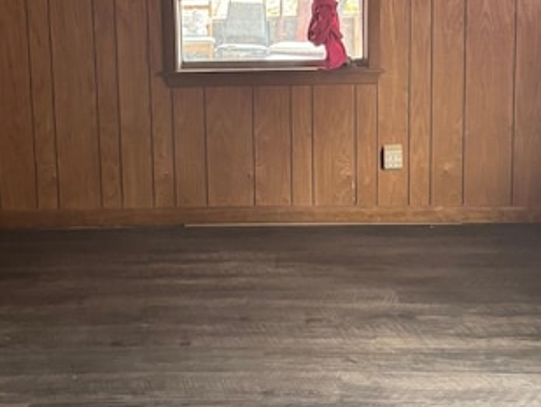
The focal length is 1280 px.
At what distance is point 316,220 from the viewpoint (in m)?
5.73

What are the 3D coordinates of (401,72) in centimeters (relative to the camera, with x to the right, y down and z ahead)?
(57, -57, 561)

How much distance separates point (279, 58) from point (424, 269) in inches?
50.7

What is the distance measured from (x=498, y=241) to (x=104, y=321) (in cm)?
187

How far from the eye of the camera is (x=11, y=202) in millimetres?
5733

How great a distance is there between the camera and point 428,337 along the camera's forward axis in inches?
160

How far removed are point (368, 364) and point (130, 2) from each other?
238 centimetres

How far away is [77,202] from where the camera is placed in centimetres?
573

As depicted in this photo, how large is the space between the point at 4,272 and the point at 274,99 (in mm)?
1446

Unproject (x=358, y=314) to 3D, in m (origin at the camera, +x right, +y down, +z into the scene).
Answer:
(0.30, 0.38, 4.32)

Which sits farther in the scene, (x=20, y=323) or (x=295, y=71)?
(x=295, y=71)

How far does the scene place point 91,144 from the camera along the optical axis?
5.68m

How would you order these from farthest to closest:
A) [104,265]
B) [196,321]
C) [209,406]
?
[104,265] → [196,321] → [209,406]

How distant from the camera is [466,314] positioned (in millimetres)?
4298

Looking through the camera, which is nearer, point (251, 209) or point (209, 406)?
point (209, 406)

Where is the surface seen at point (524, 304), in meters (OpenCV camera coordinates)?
(0.88, 0.35, 4.41)

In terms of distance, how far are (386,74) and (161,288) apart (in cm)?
156

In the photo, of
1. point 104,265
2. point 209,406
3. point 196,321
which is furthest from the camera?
point 104,265

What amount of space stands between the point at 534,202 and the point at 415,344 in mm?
1929

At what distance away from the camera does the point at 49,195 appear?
5.73m

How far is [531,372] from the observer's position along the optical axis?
3.71 meters

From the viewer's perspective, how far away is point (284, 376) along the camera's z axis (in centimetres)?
371
